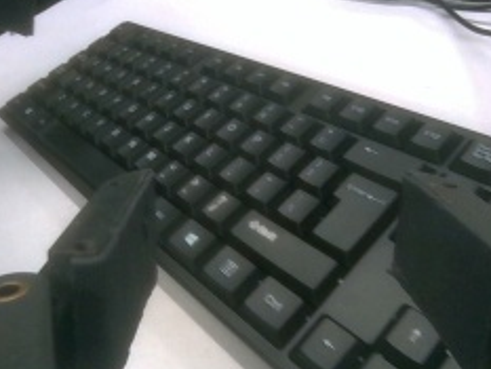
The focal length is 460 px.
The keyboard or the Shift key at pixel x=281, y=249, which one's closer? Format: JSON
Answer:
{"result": "Shift key"}
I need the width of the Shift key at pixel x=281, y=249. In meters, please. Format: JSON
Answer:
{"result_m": 0.015}
